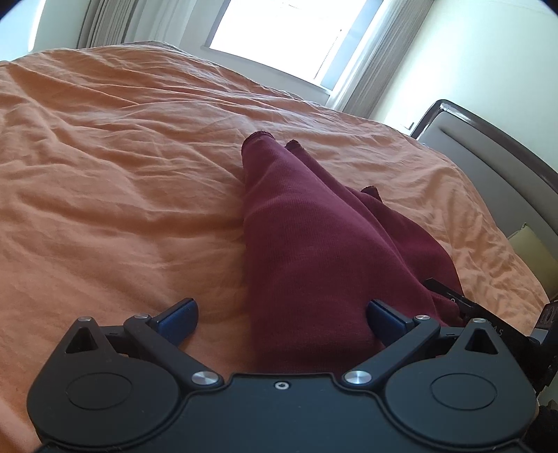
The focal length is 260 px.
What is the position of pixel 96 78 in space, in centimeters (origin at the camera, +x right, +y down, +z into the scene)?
(-34.2, -29.8, 31.5)

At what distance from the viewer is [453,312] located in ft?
0.594

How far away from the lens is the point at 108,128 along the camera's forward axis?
0.771ft

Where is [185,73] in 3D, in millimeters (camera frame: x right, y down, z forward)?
(-204, -352, 439)

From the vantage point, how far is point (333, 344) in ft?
0.392

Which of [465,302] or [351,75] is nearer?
[465,302]

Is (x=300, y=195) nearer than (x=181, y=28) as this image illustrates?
Yes

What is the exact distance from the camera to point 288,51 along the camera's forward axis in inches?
103.05

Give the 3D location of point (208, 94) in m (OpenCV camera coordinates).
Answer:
(-0.143, -0.281, 0.429)

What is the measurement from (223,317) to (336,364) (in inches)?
2.69

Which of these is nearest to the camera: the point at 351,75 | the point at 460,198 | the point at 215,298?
the point at 215,298

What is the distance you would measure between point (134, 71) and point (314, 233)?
1.593 ft

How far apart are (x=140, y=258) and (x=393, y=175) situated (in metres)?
0.546

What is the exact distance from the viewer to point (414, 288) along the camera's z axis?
16.8cm

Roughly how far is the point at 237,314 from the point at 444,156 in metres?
1.115

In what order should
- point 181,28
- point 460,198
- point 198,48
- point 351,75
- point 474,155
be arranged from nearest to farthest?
point 460,198
point 474,155
point 181,28
point 198,48
point 351,75

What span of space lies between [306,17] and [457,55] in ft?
6.271

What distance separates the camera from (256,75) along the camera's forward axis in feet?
7.340

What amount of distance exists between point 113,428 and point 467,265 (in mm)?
517

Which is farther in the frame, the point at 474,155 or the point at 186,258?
the point at 474,155

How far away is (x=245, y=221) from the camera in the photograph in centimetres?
18.2

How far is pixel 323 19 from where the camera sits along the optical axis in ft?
7.736

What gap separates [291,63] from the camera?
8.959 feet
